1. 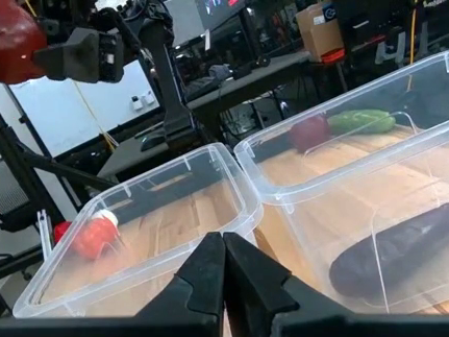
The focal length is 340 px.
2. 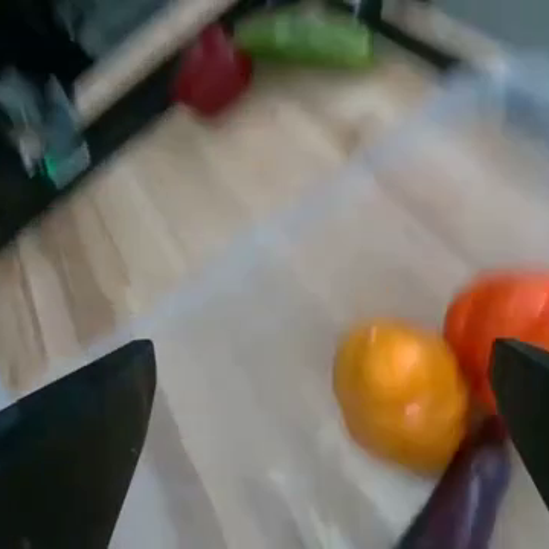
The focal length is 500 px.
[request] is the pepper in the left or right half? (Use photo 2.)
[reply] Right.
